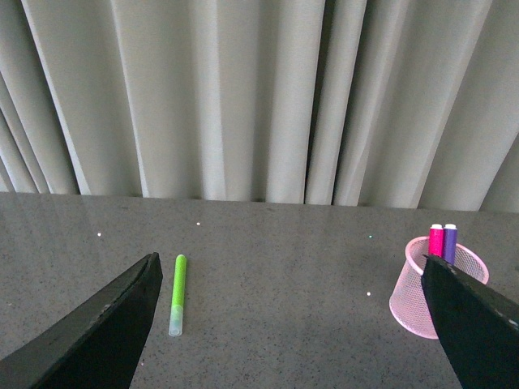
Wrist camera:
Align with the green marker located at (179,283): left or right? left
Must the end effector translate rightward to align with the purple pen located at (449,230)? yes
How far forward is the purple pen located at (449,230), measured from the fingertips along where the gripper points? approximately 0.235 m
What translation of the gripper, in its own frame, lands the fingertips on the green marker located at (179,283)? 0.120 m left / 0.257 m down / 0.255 m forward
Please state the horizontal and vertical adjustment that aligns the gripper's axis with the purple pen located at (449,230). 0.218 m right / 0.154 m down
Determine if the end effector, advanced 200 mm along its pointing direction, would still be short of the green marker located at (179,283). yes
